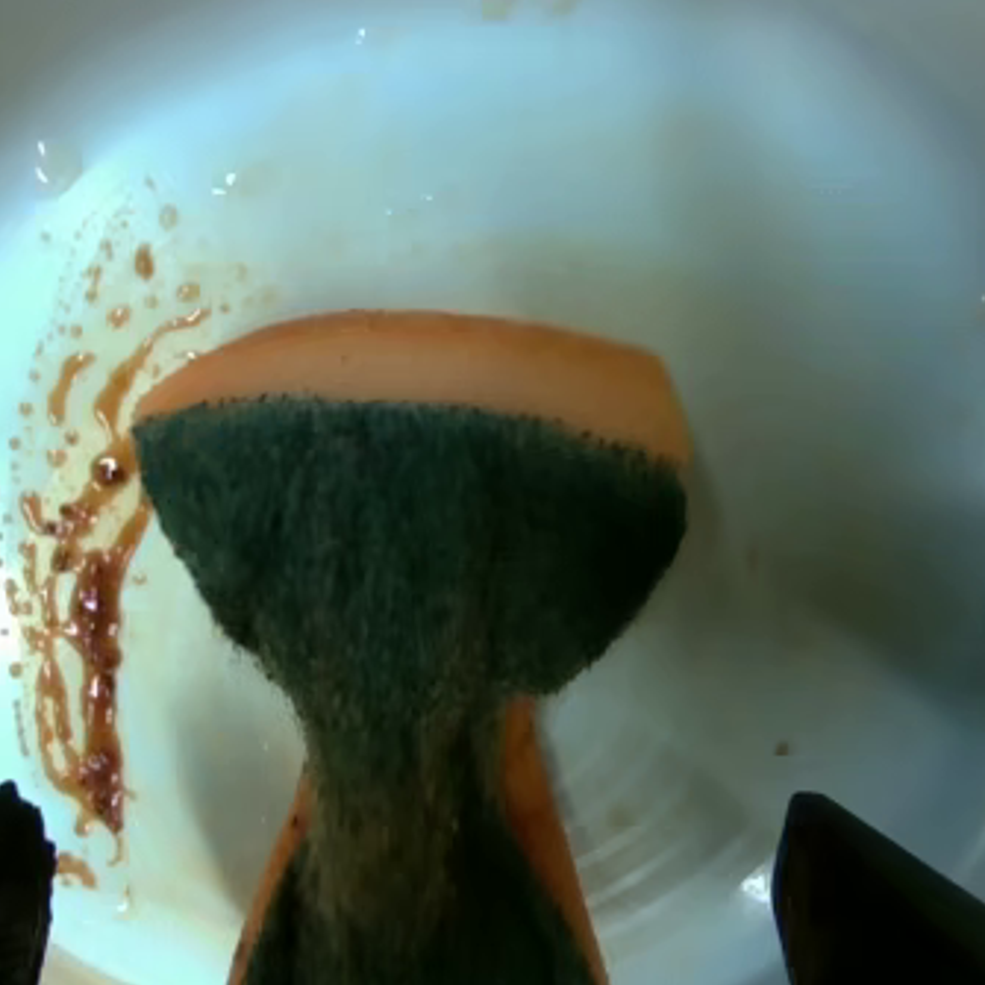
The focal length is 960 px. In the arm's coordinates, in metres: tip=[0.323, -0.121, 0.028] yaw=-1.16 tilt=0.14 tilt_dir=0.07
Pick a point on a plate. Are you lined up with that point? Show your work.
Plate: pixel (833, 186)
Spot straight below the gripper: (403, 849)
Gap right in the image ≈ 0.051 m
Gap up in the image ≈ 0.064 m
Image right, in the arm's axes = (cos(yaw), sin(yaw)) = (cos(-1.16), sin(-1.16)) = (0.399, -0.917)
Image up, in the arm's axes = (-sin(yaw), cos(yaw)) = (0.917, 0.399)
Move = gap right × image right + gap up × image up = 0.051 × (0.399, -0.917) + 0.064 × (0.917, 0.399) = (0.079, -0.021) m
Goal = tip + move = (0.323, -0.121) + (0.079, -0.021) = (0.402, -0.142) m
Length of the move = √(0.079² + (-0.021)²) = 0.082 m
Lined up (within 0.02 m)? 0.082 ≥ 0.02, so no
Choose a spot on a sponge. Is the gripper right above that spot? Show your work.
Sponge: pixel (416, 466)
Spot straight below the gripper: (403, 849)
Gap right in the image ≈ 0.002 m
Gap up in the image ≈ 0.039 m
Image right, in the arm's axes = (cos(yaw), sin(yaw)) = (cos(-1.16), sin(-1.16)) = (0.399, -0.917)
Image up, in the arm's axes = (-sin(yaw), cos(yaw)) = (0.917, 0.399)
Move = gap right × image right + gap up × image up = 0.002 × (0.399, -0.917) + 0.039 × (0.917, 0.399) = (0.037, 0.014) m
Goal = tip + move = (0.323, -0.121) + (0.037, 0.014) = (0.360, -0.107) m
Length of the move = √(0.037² + 0.014²) = 0.040 m
Lined up (within 0.02 m)? 0.040 ≥ 0.02, so no
